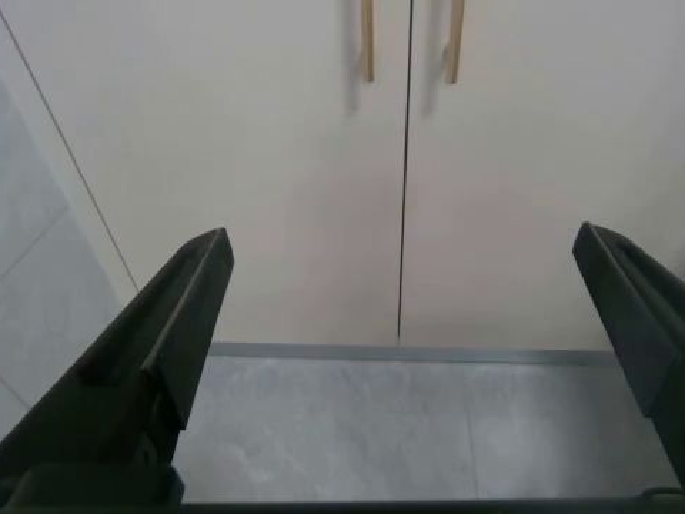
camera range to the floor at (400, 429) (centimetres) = 77
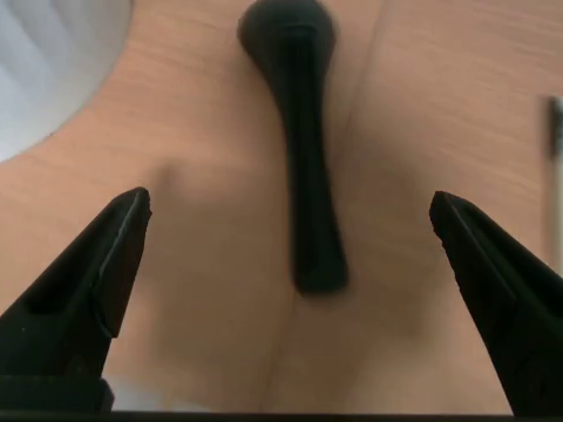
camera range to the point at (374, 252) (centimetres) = 19
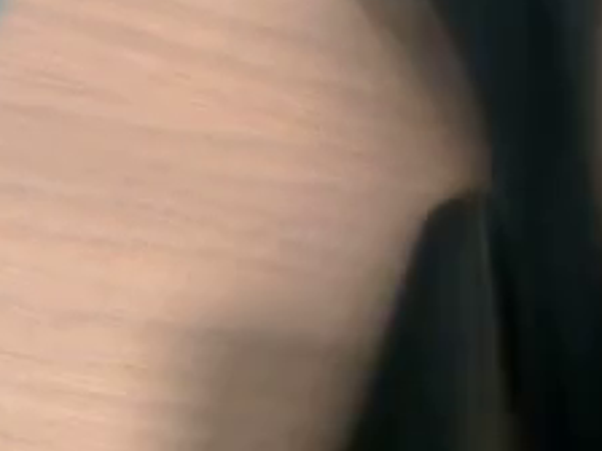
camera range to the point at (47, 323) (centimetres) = 16
